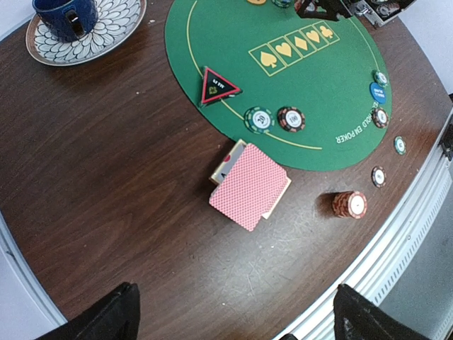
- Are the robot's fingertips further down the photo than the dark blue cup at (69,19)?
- Yes.
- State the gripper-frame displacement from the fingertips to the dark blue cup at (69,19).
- The fingertips need to go 21.5 cm to the left, 18.6 cm up and 21.2 cm forward.
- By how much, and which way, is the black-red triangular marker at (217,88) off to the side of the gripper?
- Something like 2.5 cm to the left.
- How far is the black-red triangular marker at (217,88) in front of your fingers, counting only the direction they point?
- Close to 28.1 cm.
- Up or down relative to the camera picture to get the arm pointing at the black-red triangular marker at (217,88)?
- Shift up.
